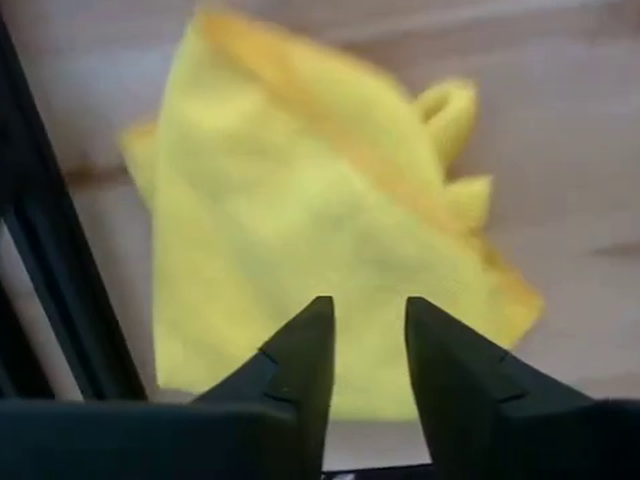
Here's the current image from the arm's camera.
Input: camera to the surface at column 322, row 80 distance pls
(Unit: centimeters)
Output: 16.1 cm
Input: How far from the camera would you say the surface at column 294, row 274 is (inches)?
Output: 7.1 in
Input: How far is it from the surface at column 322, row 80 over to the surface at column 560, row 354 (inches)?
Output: 7.2 in
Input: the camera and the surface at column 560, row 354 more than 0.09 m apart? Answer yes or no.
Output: yes
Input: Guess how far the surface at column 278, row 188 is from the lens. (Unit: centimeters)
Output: 17.1 cm
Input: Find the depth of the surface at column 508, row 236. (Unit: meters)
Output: 0.200 m
